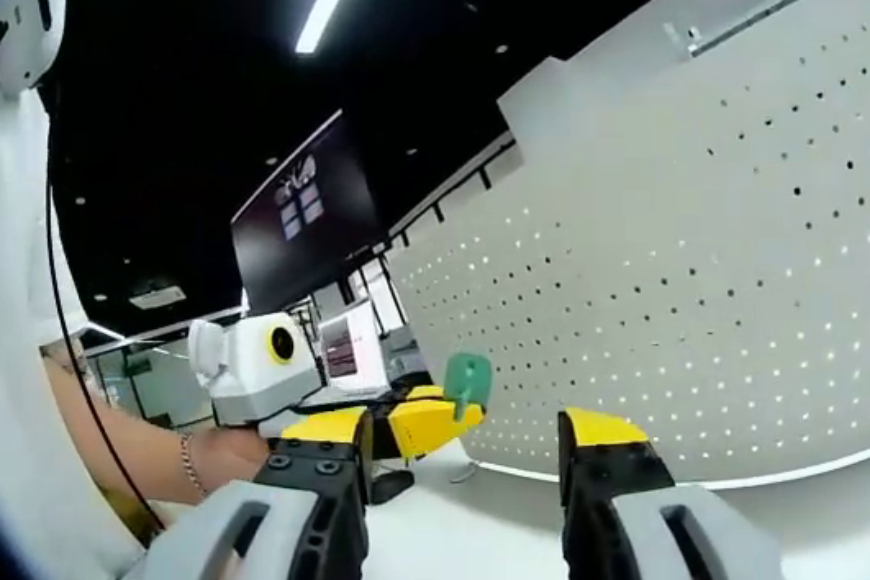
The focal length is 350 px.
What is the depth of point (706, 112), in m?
0.188
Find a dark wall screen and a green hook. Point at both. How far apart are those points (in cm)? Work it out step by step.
Dark wall screen: pixel (308, 217), depth ≈ 78.6 cm
Green hook: pixel (469, 377), depth ≈ 17.5 cm
Difference in the image plane ≈ 39.9 cm
Depth difference = 78.6 − 17.5 = 61.1 cm
Total distance = √(difference in the image plane² + depth difference²) = √(39.9² + 61.1²) = 73.0 cm
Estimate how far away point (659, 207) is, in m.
0.235
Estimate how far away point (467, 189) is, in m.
4.329
